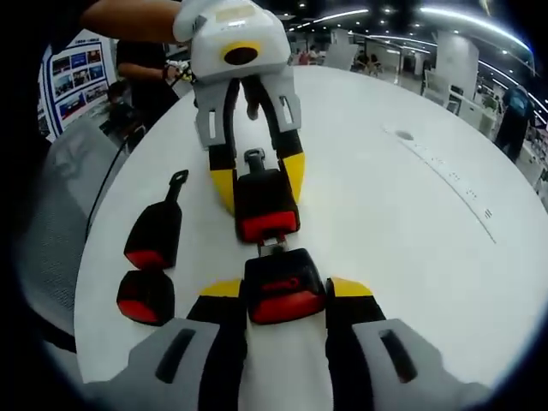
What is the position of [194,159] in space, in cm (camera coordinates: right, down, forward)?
(-13.4, -7.0, 26.2)

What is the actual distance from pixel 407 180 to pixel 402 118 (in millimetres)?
297

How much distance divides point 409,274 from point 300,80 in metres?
0.814

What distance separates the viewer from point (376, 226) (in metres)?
0.149

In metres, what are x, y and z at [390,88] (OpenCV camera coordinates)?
(0.526, -0.544, 0.610)

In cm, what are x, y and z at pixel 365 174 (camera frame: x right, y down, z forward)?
(10.5, -3.5, 20.1)

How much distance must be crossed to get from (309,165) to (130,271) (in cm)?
22.7

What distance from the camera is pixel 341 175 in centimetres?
20.3

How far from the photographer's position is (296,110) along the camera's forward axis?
14.4 centimetres

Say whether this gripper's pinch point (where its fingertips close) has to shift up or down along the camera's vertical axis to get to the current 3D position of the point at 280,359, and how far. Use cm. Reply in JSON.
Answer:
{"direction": "down", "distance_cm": 3.9}

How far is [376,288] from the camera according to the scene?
0.111m

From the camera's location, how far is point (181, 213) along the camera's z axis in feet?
0.592

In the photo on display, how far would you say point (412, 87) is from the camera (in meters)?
2.596

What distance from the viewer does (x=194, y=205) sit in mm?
189

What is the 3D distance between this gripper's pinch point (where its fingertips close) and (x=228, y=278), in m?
0.044

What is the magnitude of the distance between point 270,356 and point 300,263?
0.070m

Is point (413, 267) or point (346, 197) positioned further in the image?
point (346, 197)

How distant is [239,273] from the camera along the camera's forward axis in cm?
13.2

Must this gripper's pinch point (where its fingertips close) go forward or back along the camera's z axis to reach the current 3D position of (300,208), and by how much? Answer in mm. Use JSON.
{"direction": "forward", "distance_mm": 47}

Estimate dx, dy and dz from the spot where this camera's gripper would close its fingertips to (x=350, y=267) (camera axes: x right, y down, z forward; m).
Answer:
(0.051, -0.012, 0.001)

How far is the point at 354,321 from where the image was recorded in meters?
0.061

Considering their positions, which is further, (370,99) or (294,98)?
(370,99)

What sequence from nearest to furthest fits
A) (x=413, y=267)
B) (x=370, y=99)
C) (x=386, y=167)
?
(x=413, y=267)
(x=386, y=167)
(x=370, y=99)

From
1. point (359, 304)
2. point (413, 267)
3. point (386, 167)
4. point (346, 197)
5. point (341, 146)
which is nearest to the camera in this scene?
point (359, 304)

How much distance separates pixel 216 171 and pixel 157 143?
13.17 inches

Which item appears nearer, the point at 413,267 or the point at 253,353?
the point at 253,353

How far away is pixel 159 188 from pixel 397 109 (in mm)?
619
